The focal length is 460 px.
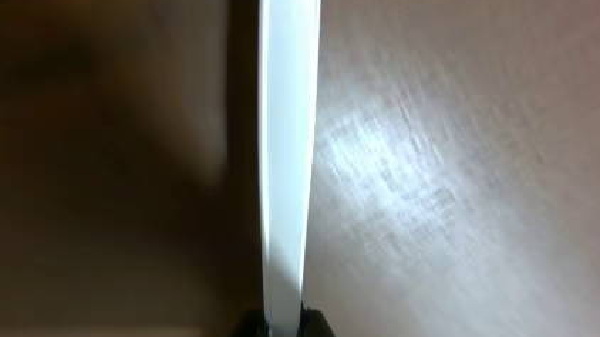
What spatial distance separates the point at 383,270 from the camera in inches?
4.11

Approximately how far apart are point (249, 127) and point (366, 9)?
0.027 metres

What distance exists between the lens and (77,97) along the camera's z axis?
6.8 centimetres

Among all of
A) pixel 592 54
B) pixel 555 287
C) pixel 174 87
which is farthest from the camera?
pixel 555 287

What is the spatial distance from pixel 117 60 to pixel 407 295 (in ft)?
0.269

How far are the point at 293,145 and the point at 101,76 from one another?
3.4 centimetres

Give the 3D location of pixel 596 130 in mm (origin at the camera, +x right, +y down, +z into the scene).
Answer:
(64, -8, 102)

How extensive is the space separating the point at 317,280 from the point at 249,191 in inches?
1.14

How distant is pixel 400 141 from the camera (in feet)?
0.292

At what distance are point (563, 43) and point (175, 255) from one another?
8.4 centimetres

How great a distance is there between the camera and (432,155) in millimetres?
93

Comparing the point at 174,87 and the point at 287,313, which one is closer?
the point at 174,87

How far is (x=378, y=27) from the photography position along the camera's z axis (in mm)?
77

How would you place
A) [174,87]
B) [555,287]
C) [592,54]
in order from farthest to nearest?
[555,287], [592,54], [174,87]

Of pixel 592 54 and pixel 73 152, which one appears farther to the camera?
pixel 592 54

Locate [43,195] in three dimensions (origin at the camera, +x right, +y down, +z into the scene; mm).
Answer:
(-43, 4, 74)

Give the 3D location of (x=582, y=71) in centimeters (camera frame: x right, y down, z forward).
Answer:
(5.6, -1.9, 9.4)

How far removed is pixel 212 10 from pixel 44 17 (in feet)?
0.077

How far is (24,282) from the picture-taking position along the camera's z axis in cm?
8.1

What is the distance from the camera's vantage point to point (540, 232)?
0.371 feet

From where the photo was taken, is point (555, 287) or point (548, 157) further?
point (555, 287)

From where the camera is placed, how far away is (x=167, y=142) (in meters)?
0.076

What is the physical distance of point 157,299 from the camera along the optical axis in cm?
9.0
